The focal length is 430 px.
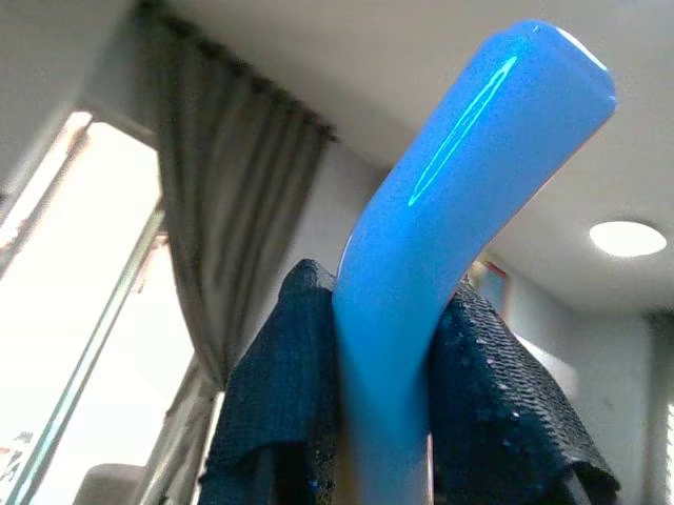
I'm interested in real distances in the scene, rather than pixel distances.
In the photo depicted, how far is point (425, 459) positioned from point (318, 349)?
0.03 metres

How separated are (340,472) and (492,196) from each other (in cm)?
5.8

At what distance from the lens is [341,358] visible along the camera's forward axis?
2.96 inches

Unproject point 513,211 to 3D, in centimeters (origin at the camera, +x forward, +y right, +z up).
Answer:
(8.0, 3.3, 0.7)

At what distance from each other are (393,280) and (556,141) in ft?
0.12

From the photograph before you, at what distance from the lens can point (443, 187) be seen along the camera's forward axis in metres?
0.07

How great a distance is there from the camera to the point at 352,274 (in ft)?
0.25

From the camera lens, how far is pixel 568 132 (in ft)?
0.23

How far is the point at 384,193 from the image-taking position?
7.7 centimetres

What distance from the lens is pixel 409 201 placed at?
7.1 centimetres

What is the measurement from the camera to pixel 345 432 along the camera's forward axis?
0.256 ft

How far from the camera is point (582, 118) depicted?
0.07 metres

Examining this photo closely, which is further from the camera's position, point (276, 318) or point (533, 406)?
point (276, 318)

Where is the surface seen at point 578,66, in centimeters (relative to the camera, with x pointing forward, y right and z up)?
(6.7, 3.9, 2.9)

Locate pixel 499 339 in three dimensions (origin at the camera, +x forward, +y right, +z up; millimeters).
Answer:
(67, 26, -14)

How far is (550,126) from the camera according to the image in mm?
69
